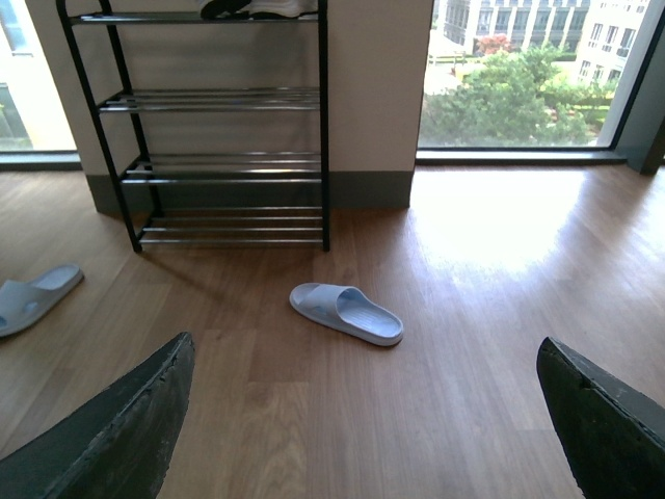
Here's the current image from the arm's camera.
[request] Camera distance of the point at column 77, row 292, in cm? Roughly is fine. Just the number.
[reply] 96
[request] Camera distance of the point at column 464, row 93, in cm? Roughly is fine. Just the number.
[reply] 162
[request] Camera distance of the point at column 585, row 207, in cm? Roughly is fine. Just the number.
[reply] 139
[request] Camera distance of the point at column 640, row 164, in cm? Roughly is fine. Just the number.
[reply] 160
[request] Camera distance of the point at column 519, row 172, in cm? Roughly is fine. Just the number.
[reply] 166
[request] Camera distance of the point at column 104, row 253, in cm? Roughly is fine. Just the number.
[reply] 111
